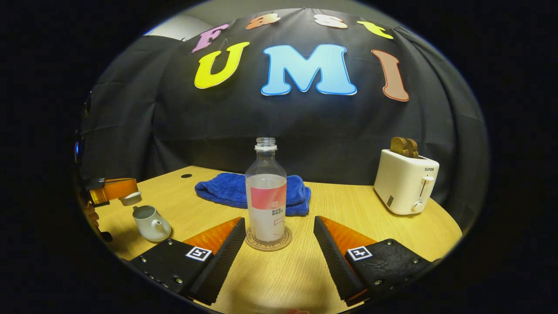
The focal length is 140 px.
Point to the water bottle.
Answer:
[266, 196]

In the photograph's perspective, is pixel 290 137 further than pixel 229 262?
Yes

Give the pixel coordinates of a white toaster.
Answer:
(407,181)

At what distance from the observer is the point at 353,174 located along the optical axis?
0.47 meters

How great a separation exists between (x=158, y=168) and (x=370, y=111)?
4.361 feet

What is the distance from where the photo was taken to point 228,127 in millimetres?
580

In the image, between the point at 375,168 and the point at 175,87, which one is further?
the point at 175,87

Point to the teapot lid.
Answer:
(130,199)

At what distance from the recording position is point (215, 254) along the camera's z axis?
70mm

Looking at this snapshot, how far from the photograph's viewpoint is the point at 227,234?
102mm

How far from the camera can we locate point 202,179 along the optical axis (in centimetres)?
53.1

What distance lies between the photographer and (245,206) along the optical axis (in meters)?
0.34

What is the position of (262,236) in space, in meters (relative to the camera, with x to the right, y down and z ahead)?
(-0.028, 0.140, 0.199)

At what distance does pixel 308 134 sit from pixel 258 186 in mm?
374

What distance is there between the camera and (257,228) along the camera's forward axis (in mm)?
196

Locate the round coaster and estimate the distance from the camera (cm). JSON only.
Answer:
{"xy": [268, 247], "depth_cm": 20.1}

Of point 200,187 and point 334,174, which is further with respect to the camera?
point 334,174

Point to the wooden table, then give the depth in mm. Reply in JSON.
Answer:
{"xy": [348, 209], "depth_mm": 318}

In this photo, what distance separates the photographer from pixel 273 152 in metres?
0.18

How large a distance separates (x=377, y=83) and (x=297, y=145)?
1.440ft

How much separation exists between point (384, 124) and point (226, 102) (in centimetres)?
66.0

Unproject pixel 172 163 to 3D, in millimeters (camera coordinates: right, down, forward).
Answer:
(-740, 23, 774)

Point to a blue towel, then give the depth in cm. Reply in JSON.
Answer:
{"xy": [226, 187], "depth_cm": 39.4}
